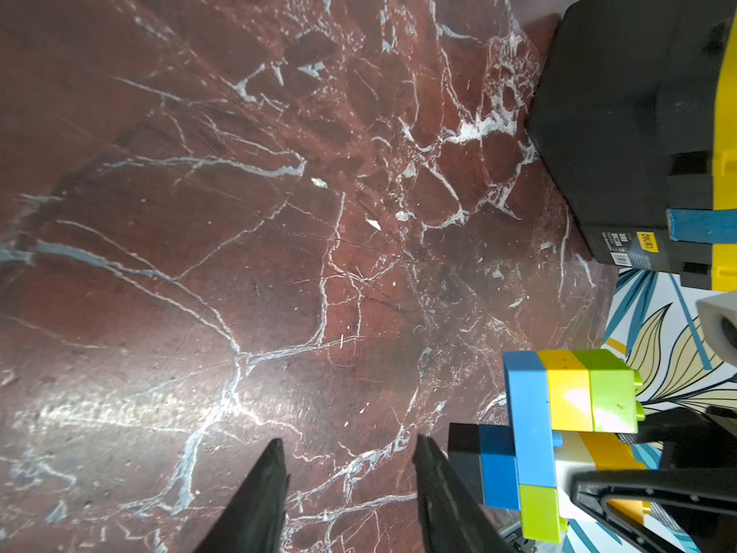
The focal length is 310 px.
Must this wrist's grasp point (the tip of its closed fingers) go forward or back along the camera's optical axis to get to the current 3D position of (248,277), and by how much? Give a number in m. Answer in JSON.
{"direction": "forward", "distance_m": 0.069}

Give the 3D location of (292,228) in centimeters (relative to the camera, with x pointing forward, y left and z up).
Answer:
(17.7, 4.5, 2.6)

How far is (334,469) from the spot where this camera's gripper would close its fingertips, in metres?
0.15

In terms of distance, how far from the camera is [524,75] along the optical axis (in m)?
0.31

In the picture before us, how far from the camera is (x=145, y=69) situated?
0.12 metres

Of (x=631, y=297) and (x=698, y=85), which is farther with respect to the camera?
(x=631, y=297)

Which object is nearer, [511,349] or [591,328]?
[511,349]

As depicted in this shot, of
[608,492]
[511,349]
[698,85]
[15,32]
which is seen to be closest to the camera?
[15,32]

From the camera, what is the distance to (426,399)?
286 millimetres

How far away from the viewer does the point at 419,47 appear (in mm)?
220

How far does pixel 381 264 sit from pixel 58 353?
17.7cm

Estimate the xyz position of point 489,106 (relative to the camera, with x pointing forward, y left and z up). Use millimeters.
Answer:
(283, -107, 143)

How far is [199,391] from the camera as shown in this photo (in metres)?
0.15

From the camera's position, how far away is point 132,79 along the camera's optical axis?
0.12 metres

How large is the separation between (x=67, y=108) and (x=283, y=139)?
0.290 ft

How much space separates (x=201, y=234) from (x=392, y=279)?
13.6cm

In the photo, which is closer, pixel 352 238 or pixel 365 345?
pixel 352 238

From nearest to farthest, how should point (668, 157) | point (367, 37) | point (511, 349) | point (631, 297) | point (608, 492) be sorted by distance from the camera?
point (608, 492) < point (367, 37) < point (668, 157) < point (511, 349) < point (631, 297)

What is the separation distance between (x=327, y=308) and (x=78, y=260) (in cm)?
12.6

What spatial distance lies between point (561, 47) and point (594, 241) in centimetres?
26.1

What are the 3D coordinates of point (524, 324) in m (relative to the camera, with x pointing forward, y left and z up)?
(0.399, -0.193, -0.056)

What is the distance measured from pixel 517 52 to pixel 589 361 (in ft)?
0.89

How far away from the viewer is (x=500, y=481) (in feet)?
0.61

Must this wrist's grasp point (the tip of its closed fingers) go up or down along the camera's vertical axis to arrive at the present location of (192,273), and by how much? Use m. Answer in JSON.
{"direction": "up", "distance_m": 0.051}

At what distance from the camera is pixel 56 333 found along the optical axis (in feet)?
0.38

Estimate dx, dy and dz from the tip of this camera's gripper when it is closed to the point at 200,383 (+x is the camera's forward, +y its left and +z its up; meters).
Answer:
(0.060, 0.081, -0.002)

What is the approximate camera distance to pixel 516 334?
38.6cm
